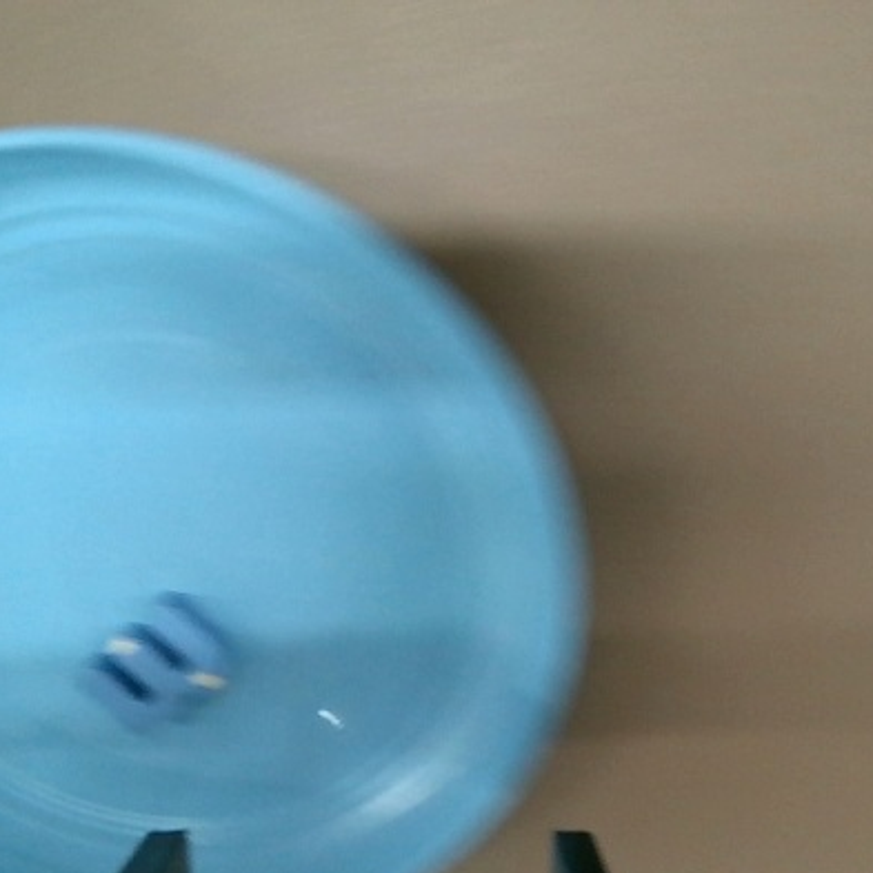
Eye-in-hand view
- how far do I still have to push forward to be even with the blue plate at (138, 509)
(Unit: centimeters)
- Approx. 4.2 cm.
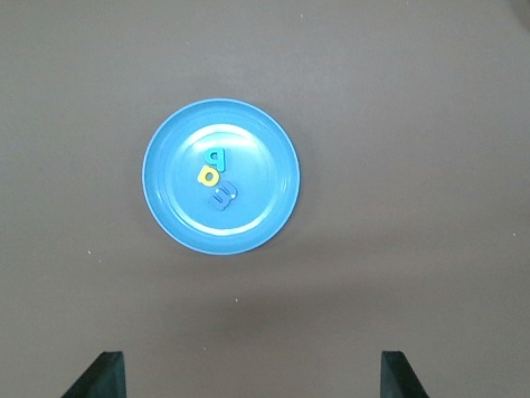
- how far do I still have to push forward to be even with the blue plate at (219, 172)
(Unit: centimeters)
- Approx. 40.5 cm.
